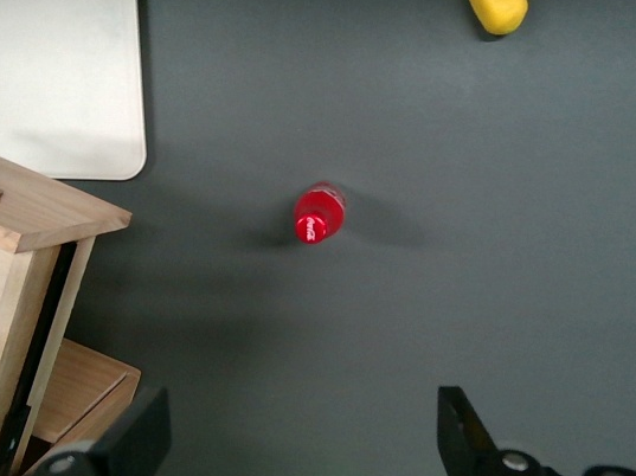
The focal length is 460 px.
In this photo, of the spot at (633, 159) and the red bottle located at (318, 214), the more distant one is the spot at (633, 159).
The spot at (38, 0) has a depth from the camera of 559 millimeters.
The spot at (295, 316) is at a depth of 621 millimeters.
Measured in 3D, the distance from the spot at (269, 250) to the red bottle located at (318, 214) is 210 millimeters.
Seen from the camera, the spot at (492, 165) lies at a depth of 561 millimeters.
The spot at (20, 29) sits 567 millimeters from the camera.
In camera coordinates, the spot at (269, 250) has a depth of 605 millimeters.
Relative to the camera, the spot at (457, 187) sits at a depth of 570 millimeters.
